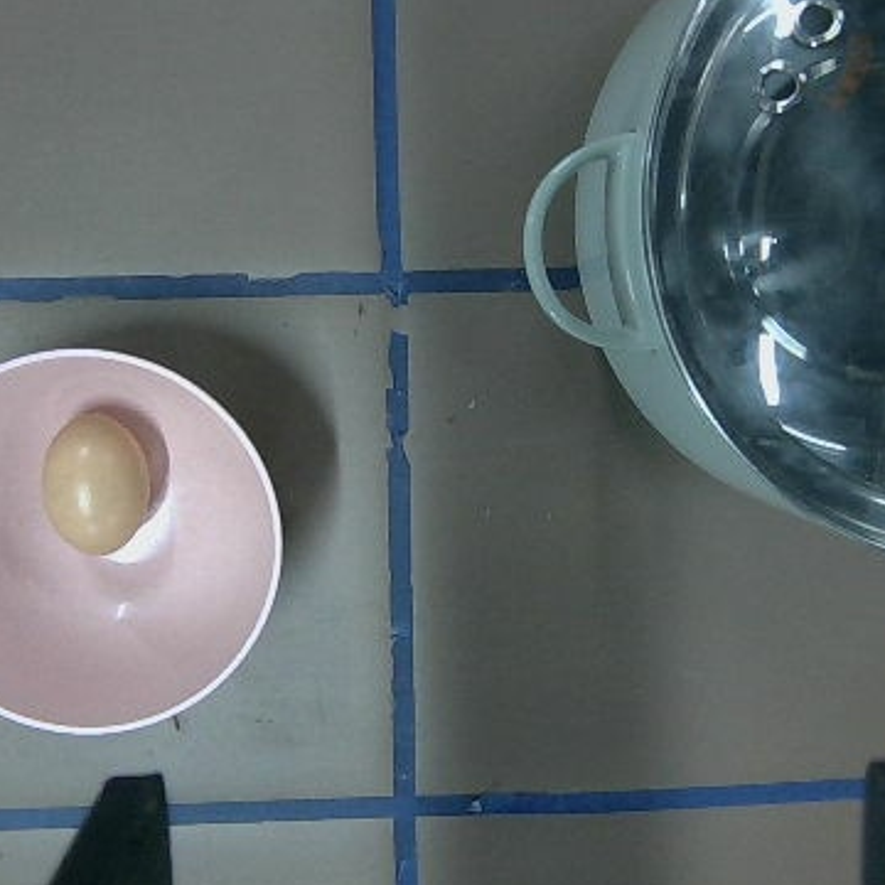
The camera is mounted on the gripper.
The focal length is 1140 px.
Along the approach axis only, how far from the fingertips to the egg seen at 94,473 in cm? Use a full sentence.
Only counting the approach direction, the egg seen at 94,473 is forward of the fingertip plane by 29.9 centimetres.

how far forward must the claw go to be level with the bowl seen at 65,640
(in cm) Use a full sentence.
To be level with the bowl seen at 65,640, the gripper must still advance 30.4 centimetres.

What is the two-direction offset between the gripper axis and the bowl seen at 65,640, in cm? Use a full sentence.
The in-plane displacement from the gripper axis to the bowl seen at 65,640 amounts to 16.2 centimetres to the left and 8.0 centimetres down.

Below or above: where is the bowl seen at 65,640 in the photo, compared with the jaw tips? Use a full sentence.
In the photo, the bowl seen at 65,640 is above the jaw tips.

